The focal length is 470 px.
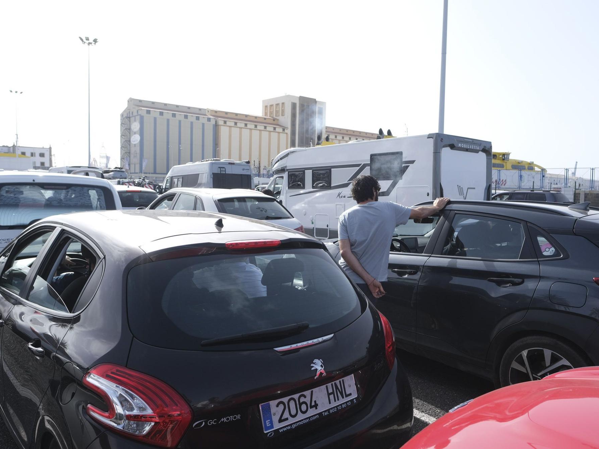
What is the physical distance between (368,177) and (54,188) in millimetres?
4008

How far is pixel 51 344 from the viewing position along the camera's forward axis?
2120 mm

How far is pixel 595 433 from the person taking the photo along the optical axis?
4.42ft

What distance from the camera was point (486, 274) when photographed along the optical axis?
3.64m

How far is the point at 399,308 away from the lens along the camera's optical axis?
13.9 feet

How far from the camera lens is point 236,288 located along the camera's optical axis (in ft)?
6.86

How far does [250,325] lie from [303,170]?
11.6 m

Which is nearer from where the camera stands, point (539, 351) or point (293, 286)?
point (293, 286)

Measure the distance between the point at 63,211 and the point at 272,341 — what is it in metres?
4.99

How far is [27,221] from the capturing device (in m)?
5.63

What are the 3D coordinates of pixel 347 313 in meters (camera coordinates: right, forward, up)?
(0.24, 2.28, -0.44)

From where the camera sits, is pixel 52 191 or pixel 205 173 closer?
pixel 52 191

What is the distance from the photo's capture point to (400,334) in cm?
423

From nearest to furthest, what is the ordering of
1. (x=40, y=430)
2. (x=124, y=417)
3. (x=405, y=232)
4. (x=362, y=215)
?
(x=124, y=417) → (x=40, y=430) → (x=362, y=215) → (x=405, y=232)

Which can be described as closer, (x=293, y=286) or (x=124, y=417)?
(x=124, y=417)

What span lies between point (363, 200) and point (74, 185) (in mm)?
3912

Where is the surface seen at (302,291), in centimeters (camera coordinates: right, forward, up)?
(2, 226, -33)

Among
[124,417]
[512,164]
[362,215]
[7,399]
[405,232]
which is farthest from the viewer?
[512,164]

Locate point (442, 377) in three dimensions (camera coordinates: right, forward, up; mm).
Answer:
(1327, 4281, -1418)

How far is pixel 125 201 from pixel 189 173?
5588 millimetres

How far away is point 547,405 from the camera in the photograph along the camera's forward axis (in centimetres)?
162

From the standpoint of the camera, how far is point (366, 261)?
4.03m

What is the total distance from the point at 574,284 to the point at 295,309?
7.00 ft
